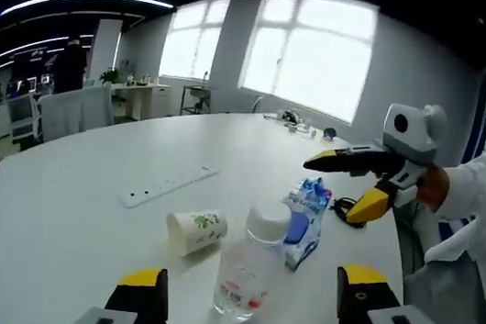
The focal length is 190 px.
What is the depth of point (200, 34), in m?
2.764
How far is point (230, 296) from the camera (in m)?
0.161
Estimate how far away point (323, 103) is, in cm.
220.9
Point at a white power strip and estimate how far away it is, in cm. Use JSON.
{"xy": [132, 196], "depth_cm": 35.8}
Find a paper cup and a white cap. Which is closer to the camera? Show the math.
Paper cup: pixel (193, 230), depth ≈ 26.0 cm
White cap: pixel (269, 218), depth ≈ 13.0 cm
Depths: 13.0 < 26.0
Closer to the camera: white cap
